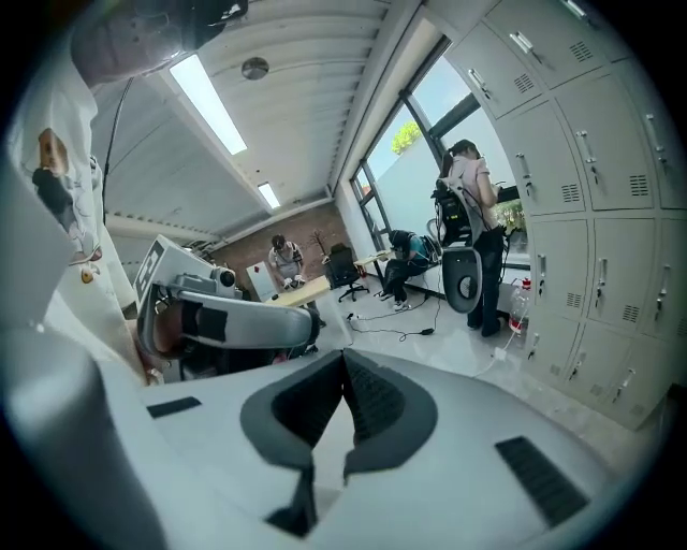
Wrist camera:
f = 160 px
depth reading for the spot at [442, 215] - 0.99 metres
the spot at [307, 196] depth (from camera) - 4.47 metres
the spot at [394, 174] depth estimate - 2.34 metres
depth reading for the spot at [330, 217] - 4.81 metres
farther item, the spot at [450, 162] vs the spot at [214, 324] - the spot at [450, 162]
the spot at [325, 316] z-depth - 3.01 metres
